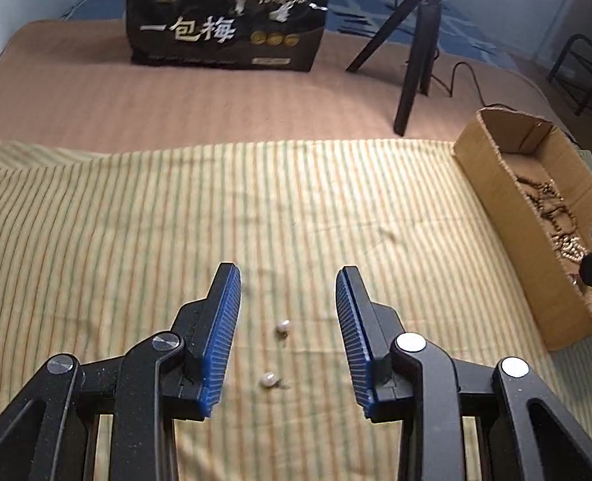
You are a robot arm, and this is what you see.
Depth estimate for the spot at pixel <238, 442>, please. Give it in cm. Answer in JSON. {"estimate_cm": 18.9}
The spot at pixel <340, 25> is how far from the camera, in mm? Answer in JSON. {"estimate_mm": 551}
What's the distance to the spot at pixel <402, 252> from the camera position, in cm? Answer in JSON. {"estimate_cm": 28.6}
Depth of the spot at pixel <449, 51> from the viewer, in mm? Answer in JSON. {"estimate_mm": 589}
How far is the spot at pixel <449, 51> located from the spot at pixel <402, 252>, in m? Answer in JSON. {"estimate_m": 0.533}
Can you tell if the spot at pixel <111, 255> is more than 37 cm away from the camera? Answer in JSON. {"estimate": false}
